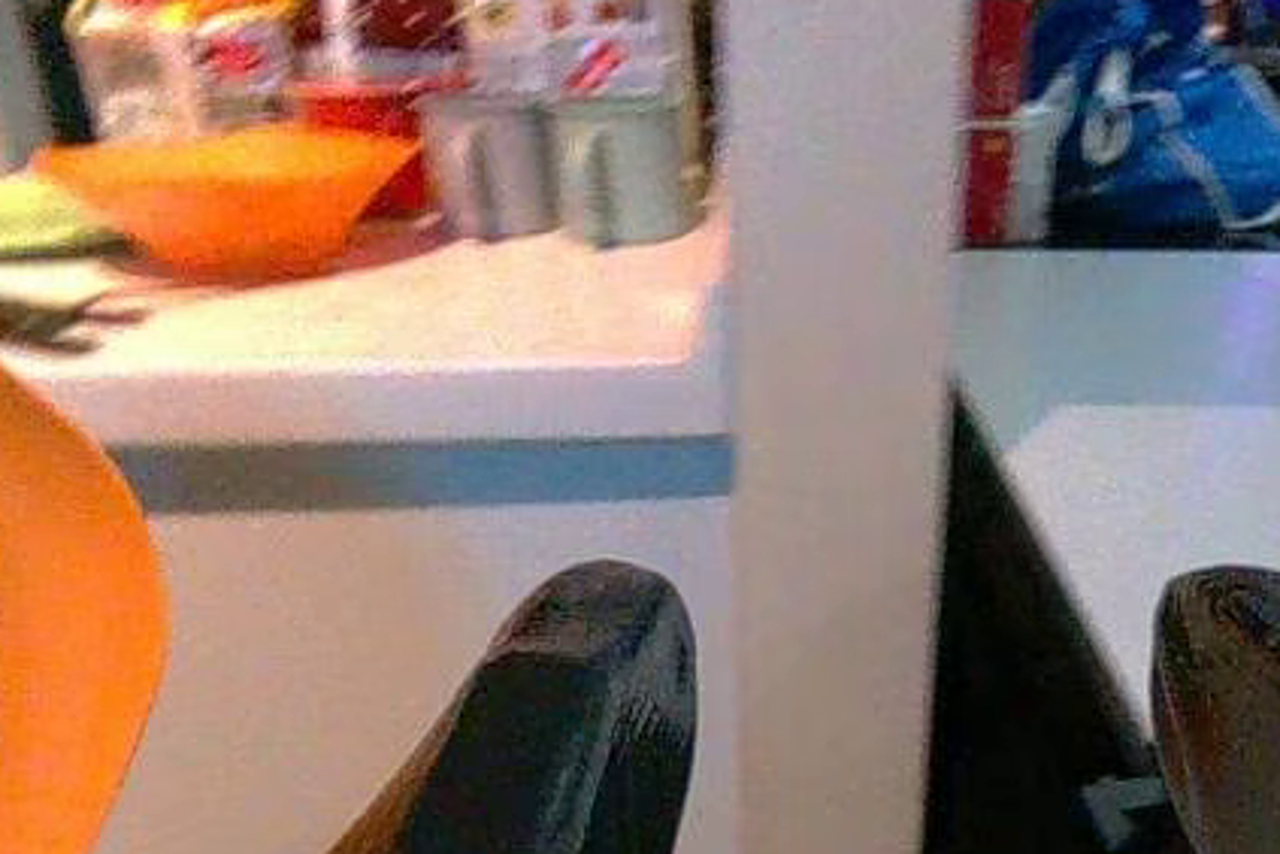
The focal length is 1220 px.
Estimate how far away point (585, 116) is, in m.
0.691
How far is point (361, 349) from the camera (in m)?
0.538
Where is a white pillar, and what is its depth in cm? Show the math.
Position in the image: (836, 407)
Endpoints: (730, 545), (936, 545)
Apparent span = 936 - 730 = 206 px
Actual span ≈ 9.5 cm
Distance = focal length * actual span / apparent span = 1220 * 9.5 / 206 = 56.3 cm
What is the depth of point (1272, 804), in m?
0.082
